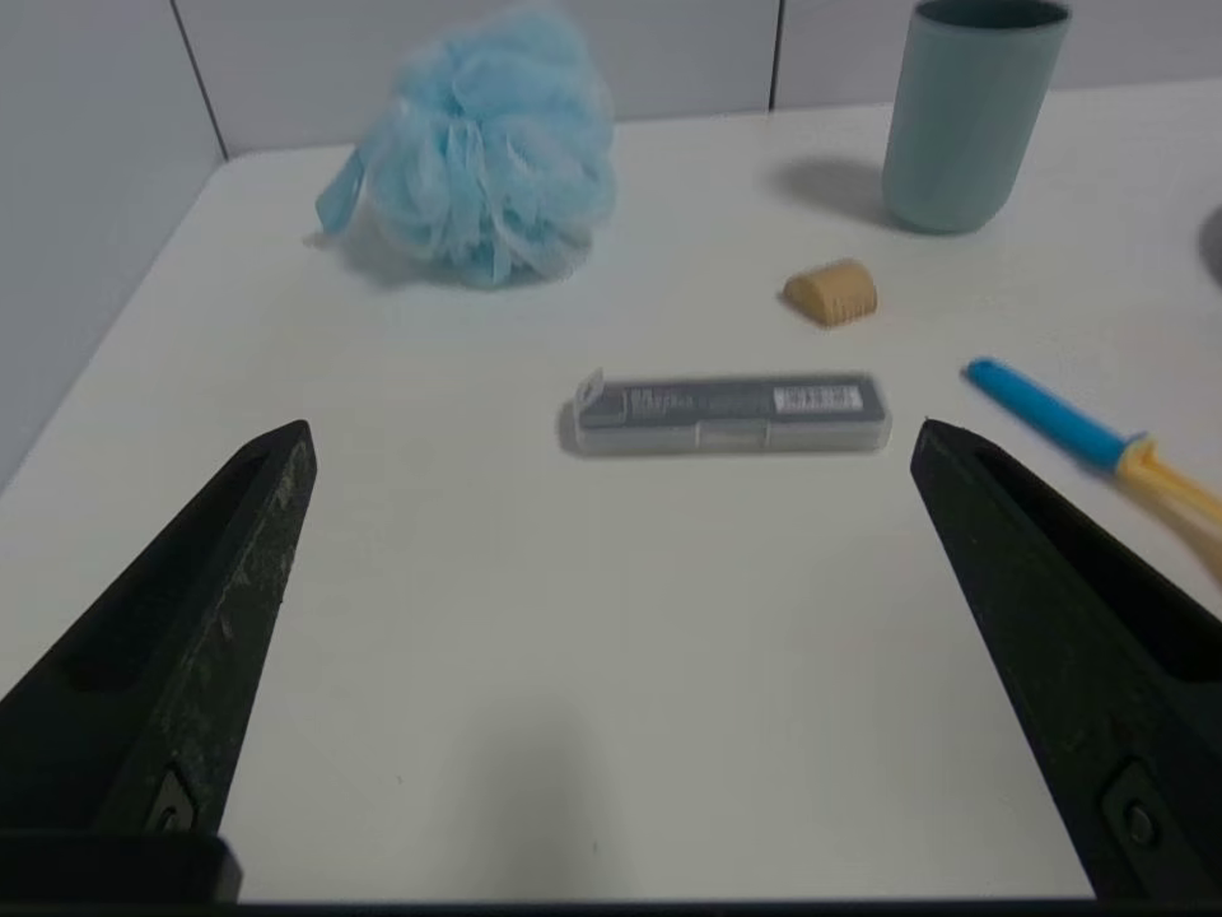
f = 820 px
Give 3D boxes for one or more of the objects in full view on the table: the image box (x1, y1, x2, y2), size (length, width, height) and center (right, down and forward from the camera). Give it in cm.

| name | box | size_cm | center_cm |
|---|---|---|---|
| gray plastic case | [572, 372, 890, 455] | [12.1, 2.9, 1.7] | [4.7, -1.4, 33.8] |

